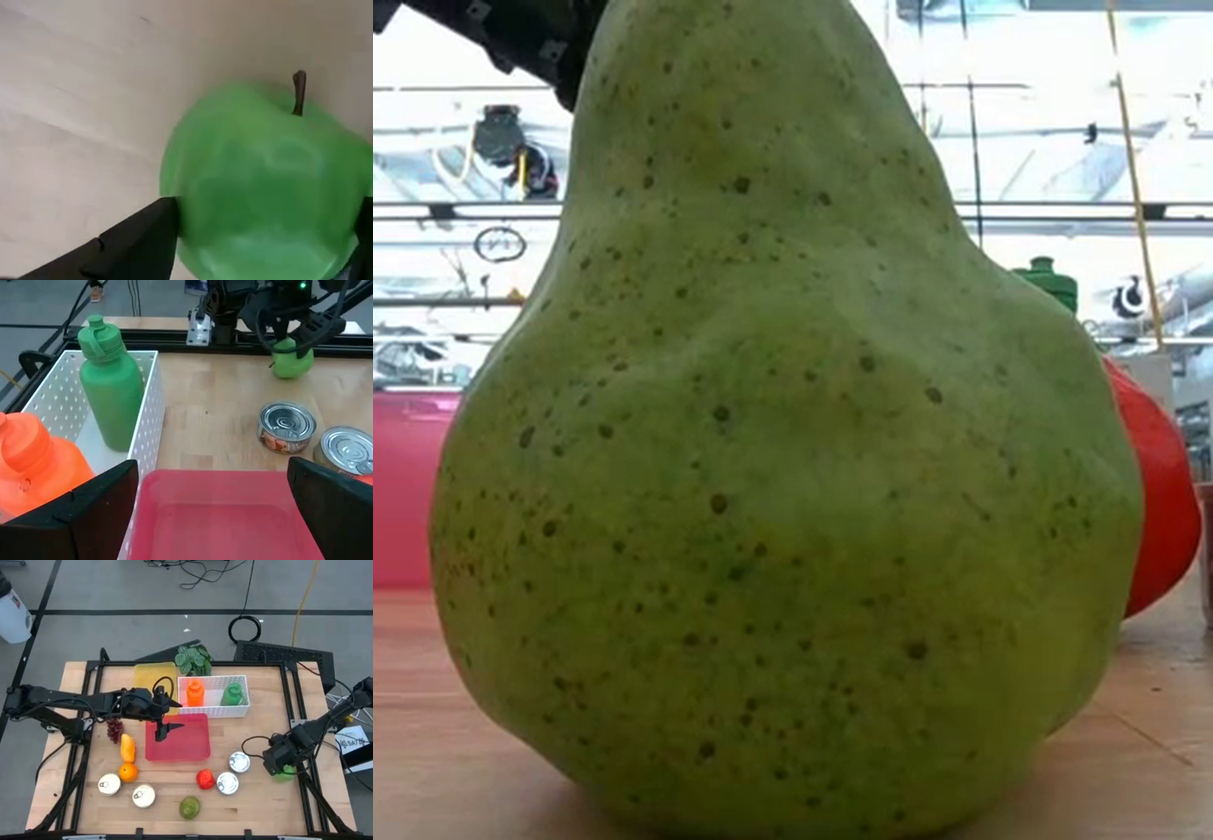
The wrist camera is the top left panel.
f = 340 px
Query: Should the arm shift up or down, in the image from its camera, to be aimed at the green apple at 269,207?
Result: Up
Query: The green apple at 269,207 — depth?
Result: 87 millimeters
